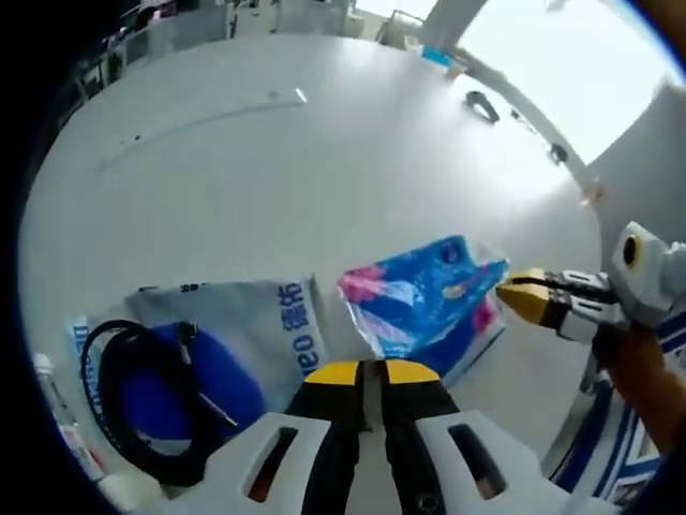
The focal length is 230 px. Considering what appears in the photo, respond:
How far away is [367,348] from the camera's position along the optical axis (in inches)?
5.77

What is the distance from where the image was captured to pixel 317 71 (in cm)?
30.0

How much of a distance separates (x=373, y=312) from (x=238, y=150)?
7.63 inches

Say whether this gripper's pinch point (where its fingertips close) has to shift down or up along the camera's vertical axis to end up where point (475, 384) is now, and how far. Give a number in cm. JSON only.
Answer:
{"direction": "down", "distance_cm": 5.4}

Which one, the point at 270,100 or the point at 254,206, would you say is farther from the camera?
the point at 270,100

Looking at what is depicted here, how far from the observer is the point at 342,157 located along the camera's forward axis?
21.2 centimetres

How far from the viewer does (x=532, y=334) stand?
207 millimetres

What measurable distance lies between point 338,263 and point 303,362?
0.076 m

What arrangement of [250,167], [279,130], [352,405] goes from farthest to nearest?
[279,130], [250,167], [352,405]

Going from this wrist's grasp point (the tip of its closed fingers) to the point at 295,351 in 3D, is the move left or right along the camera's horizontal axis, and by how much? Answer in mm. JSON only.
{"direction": "left", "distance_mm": 36}

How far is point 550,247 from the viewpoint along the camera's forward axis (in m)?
0.309

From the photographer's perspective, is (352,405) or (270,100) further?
(270,100)

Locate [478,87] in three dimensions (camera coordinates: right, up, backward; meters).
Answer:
(0.595, 0.923, -0.807)

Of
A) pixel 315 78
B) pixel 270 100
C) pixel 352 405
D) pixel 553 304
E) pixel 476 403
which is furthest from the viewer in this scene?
pixel 315 78

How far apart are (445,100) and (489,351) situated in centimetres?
54.9

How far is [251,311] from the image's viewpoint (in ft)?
0.399

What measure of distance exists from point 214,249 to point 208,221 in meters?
0.026

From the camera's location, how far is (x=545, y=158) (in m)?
0.653

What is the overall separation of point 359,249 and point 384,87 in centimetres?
36.6

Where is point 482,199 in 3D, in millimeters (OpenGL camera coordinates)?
(161, 88, -271)

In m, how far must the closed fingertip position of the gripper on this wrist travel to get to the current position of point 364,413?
0.048

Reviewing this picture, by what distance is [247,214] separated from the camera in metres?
0.156

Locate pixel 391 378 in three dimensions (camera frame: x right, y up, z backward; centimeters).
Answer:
(1.1, -4.7, -8.5)

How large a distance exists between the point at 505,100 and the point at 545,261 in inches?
60.79

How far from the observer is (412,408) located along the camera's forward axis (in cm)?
6.6

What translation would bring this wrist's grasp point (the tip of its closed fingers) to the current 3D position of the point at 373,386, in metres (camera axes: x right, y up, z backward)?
(0.008, -0.031, -0.012)

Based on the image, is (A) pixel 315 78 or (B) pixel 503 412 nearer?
(B) pixel 503 412
